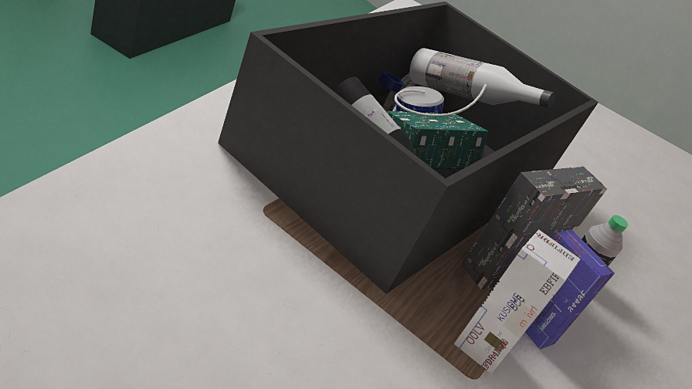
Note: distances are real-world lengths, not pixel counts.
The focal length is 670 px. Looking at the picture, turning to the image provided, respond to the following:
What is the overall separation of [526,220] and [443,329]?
20.9 cm

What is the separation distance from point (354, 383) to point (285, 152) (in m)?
0.386

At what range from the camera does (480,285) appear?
44.01 inches

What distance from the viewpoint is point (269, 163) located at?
1.107m

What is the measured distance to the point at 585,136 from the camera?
1755 millimetres

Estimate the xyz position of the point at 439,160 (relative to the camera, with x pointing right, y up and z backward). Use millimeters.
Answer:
(155, 56, -1119)

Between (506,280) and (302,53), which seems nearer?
(506,280)

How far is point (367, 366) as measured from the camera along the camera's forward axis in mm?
913

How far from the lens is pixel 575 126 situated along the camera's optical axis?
1.329m

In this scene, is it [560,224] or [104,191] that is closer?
[104,191]

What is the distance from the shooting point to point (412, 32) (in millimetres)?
1432

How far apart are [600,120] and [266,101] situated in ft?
3.835

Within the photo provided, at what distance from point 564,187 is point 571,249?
4.08 inches

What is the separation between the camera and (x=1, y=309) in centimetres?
78.4

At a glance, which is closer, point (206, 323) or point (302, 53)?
point (206, 323)

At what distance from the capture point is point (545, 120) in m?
1.410

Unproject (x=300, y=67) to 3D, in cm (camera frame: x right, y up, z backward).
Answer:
(-6.9, 19.1, -101.4)
